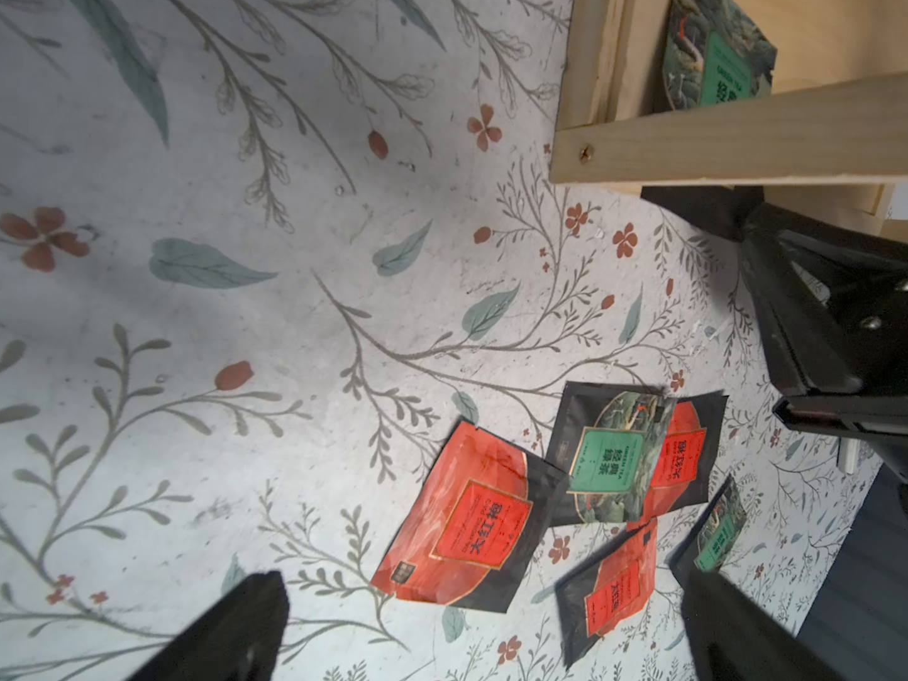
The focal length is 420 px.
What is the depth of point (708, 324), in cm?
27.0
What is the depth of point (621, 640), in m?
0.324
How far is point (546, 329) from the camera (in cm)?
19.9
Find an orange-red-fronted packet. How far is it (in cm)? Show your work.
Pixel: (469, 536)
Opposite edges: (435, 602), (512, 444)
Apparent size = sqrt((512 - 435)^2 + (602 - 444)^2) = 176 px
Actual size ≈ 8.0 cm
Depth = focal length * actual size / apparent size = 420 * 8.0 / 176 = 19.1 cm
